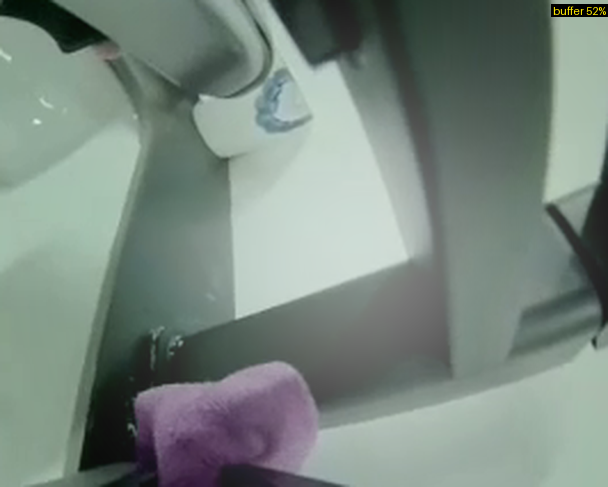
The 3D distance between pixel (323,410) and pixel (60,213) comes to 20.1 cm.
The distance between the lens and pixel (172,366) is 12.6 cm.
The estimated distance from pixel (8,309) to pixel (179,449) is 15.6 cm.
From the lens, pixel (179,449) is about 8.6 cm away.
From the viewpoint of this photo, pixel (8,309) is 15.3 cm away.
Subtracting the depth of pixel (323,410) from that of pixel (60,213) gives 8.7 cm.
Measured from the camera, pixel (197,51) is 8.4 cm away.
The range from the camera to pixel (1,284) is 15.7 cm.
